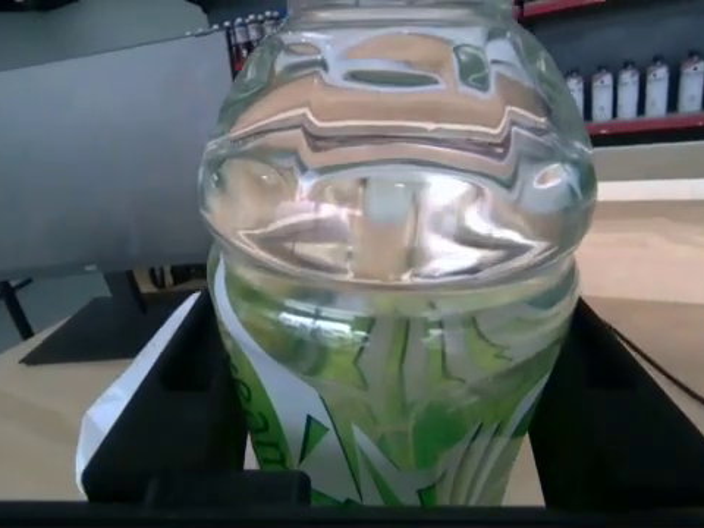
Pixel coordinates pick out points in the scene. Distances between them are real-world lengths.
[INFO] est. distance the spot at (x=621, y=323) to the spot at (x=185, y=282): 66.0 centimetres
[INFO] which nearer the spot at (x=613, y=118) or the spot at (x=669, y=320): the spot at (x=669, y=320)
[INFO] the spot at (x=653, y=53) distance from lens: 162.2 centimetres
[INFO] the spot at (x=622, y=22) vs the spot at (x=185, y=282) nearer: the spot at (x=185, y=282)
